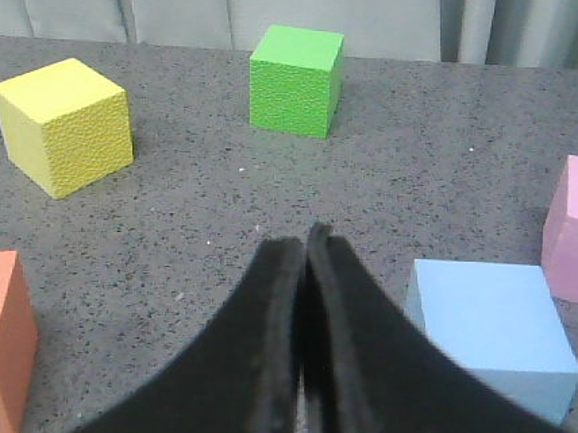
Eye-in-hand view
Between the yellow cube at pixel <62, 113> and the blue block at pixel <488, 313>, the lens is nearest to the blue block.
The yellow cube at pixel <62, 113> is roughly 8.6 centimeters across.
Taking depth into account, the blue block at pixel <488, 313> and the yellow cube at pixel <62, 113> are 27.3 centimeters apart.
